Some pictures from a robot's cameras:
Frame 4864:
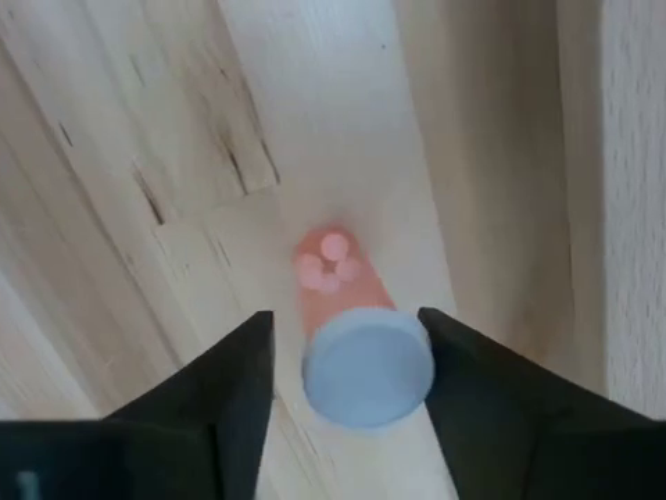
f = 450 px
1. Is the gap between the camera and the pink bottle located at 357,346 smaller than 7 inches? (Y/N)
Y.
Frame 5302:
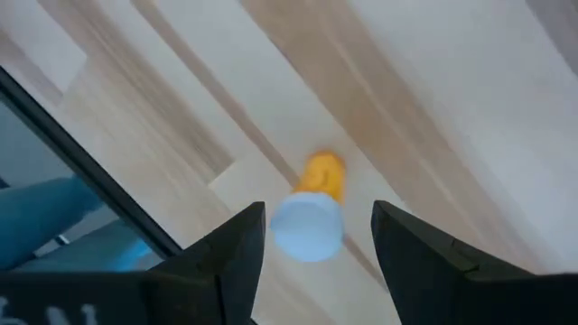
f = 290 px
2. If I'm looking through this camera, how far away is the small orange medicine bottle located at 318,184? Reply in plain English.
Along the camera's viewing axis, the small orange medicine bottle located at 318,184 is 5.1 inches out.
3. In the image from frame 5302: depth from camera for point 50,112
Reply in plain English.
Along the camera's viewing axis, point 50,112 is 7.9 inches out.
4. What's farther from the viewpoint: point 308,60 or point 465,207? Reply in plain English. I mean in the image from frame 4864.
Of point 308,60 and point 465,207, the one with the larger depth is point 465,207.
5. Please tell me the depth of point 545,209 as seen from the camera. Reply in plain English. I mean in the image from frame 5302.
Point 545,209 is at a depth of 6.0 inches.
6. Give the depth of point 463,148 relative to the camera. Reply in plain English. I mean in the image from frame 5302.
The camera sees point 463,148 at a depth of 5.9 inches.
